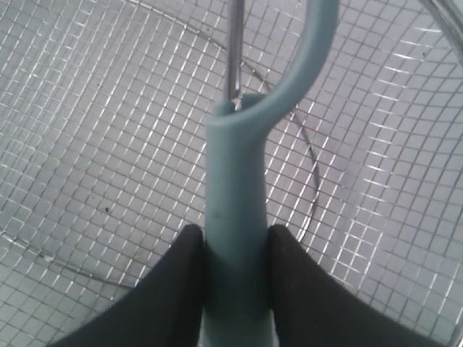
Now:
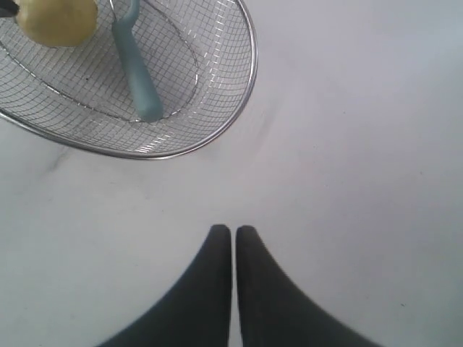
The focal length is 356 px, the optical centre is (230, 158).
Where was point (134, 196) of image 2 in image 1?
out of view
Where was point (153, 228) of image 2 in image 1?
out of view
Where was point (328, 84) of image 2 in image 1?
out of view
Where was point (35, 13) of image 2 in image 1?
out of view
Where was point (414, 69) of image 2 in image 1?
out of view
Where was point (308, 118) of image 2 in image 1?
out of view
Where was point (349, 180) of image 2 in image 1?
out of view
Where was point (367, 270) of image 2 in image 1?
out of view
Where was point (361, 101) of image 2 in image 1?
out of view
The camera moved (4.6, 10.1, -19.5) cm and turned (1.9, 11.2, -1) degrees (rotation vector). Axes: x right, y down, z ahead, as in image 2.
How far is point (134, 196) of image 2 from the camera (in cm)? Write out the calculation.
In image 1: out of view, so can't triangulate
Depth ≈ 34.5 cm
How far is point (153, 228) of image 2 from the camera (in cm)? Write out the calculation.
In image 1: out of view, so can't triangulate
Depth ≈ 34.5 cm
